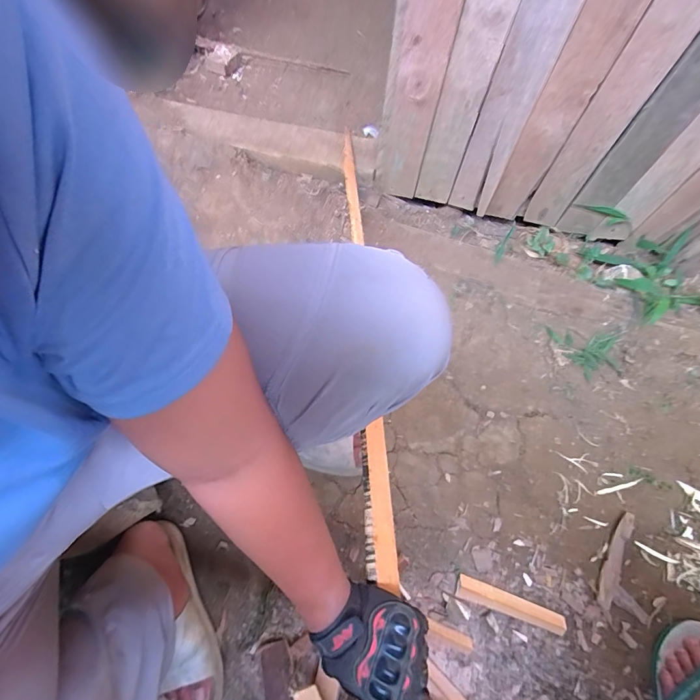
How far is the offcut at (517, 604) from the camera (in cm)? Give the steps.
Edges: (456, 584), (566, 628)
Real size ~ 20.1 cm
Size in pixels = sqrt((566 - 456)**2 + (628 - 584)**2) = 118 px
Focal length ~ 390 px
Depth = focal length * real size / size in pixels = 390 * 20.1 / 118 = 66.4 cm
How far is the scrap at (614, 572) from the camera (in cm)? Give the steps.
Edges: (625, 511), (602, 611)
Real size ~ 18.1 cm
Size in pixels = sqrt((625 - 602)**2 + (611 - 511)**2) = 103 px
Depth = focal length * real size / size in pixels = 390 * 18.1 / 103 = 68.5 cm
